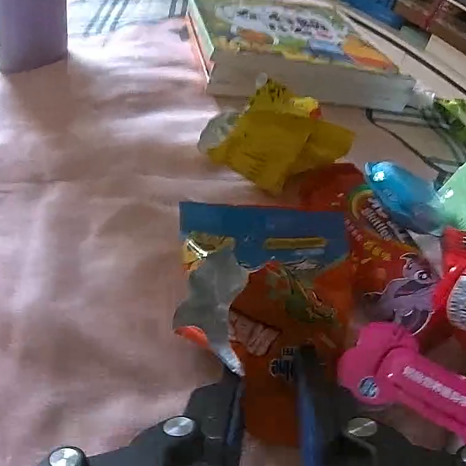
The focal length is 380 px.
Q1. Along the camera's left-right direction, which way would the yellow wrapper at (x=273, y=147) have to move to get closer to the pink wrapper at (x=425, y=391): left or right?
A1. right

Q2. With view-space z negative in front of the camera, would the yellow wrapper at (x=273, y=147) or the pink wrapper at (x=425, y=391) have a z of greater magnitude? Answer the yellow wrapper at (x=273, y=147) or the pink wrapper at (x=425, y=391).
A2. the yellow wrapper

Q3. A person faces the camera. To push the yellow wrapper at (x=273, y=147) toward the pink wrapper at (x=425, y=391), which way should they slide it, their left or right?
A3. left

